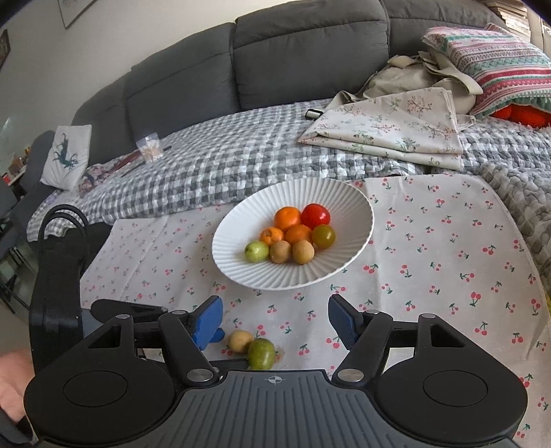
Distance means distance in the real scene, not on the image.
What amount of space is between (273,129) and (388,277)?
1.566 ft

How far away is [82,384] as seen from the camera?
0.139 ft

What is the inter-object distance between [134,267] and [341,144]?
444mm

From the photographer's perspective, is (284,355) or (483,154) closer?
(284,355)

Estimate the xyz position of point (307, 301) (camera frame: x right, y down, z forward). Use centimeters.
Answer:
(3.5, 7.2, 28.5)

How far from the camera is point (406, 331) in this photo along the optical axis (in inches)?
3.04

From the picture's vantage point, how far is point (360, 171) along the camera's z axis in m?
0.406

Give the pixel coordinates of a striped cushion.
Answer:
[499, 58]

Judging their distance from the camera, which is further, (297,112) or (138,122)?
(138,122)

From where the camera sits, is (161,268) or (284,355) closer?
(284,355)

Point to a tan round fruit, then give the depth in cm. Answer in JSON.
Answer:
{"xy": [240, 340], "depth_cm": 25.1}

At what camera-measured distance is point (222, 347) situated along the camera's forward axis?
0.889ft

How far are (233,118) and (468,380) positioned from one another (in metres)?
0.924

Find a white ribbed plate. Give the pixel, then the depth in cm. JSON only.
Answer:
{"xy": [358, 206], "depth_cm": 32.9}

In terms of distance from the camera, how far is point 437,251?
271mm

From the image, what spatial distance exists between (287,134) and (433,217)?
363 millimetres

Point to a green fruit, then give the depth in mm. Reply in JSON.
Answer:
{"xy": [261, 353], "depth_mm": 231}

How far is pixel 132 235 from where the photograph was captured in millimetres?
529

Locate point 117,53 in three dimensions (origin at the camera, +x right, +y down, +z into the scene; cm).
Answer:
(-92.0, -107.4, 98.7)

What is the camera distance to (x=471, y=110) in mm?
393

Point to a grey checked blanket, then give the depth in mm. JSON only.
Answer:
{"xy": [224, 161], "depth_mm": 508}

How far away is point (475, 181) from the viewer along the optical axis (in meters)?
0.305
